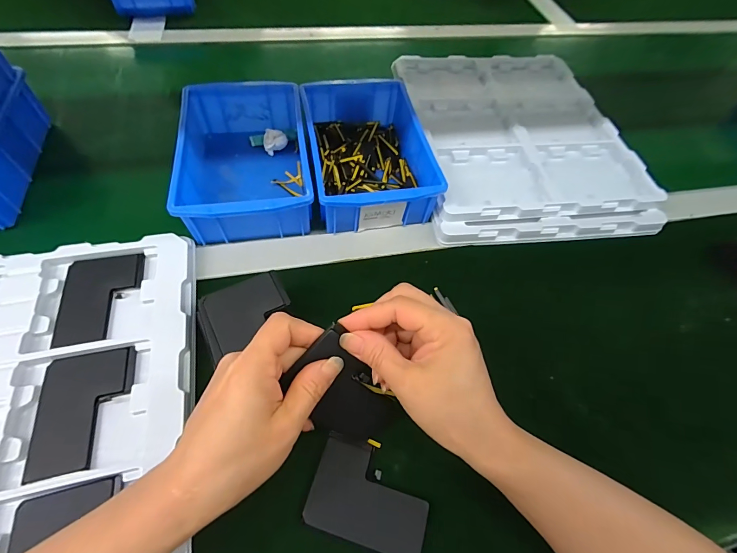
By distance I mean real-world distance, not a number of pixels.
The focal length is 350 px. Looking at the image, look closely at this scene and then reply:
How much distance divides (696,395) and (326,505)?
329 mm

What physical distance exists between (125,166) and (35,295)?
205 millimetres

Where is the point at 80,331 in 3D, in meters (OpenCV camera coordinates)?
(-0.254, 0.049, 0.312)

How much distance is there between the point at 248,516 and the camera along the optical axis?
0.848 ft

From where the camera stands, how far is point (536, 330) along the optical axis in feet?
1.147

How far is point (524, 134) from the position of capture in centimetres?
48.0

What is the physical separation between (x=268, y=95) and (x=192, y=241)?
0.212 m

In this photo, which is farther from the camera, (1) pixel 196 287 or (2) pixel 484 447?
(1) pixel 196 287

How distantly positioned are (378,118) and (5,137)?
1.390ft

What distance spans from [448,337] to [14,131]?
1.683 ft

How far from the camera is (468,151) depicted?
0.454 meters

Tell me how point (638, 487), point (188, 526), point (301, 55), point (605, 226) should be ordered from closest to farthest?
point (188, 526)
point (638, 487)
point (605, 226)
point (301, 55)

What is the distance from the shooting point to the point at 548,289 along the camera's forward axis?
1.331ft

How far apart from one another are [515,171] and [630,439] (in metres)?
0.312

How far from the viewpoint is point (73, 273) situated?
0.339 meters

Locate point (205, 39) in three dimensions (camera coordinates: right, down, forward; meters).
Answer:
(-0.266, -0.389, 0.577)

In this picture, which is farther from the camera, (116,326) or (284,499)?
(116,326)

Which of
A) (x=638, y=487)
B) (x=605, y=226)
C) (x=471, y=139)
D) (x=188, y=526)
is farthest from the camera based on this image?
(x=471, y=139)

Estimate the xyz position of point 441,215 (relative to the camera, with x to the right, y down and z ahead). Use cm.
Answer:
(8.2, -7.0, 39.9)

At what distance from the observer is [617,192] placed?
1.442 ft

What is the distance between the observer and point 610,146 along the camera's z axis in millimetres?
484

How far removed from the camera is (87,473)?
0.836 feet

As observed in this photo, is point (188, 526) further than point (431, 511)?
No
